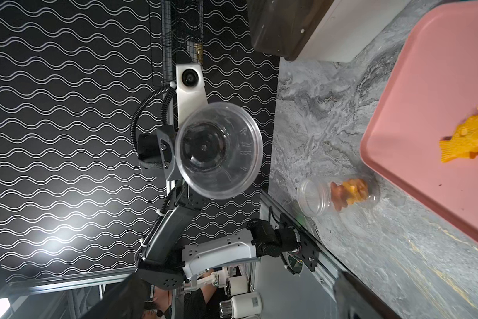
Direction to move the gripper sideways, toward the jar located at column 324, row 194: right.
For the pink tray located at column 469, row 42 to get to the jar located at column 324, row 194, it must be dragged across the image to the left.
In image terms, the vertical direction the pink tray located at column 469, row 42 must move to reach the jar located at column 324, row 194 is down.
